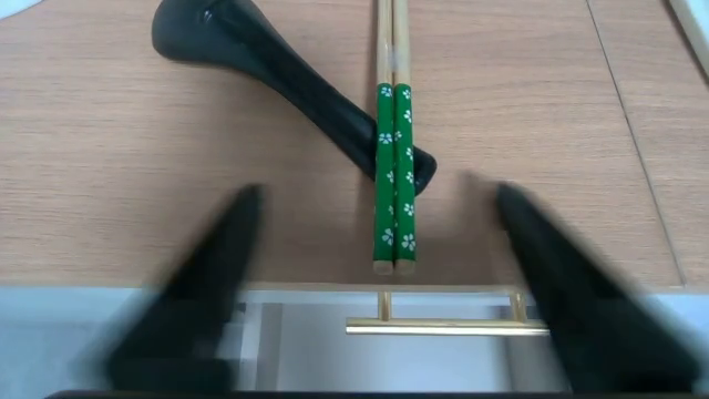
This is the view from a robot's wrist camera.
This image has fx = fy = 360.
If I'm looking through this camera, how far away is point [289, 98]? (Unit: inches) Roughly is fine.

6 in

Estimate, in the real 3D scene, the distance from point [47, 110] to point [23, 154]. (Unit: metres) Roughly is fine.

0.02 m

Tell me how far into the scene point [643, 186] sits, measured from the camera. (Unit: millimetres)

166 mm

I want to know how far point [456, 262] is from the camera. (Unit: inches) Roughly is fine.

6 in

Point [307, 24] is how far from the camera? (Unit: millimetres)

183 mm

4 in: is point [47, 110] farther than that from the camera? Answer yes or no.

yes

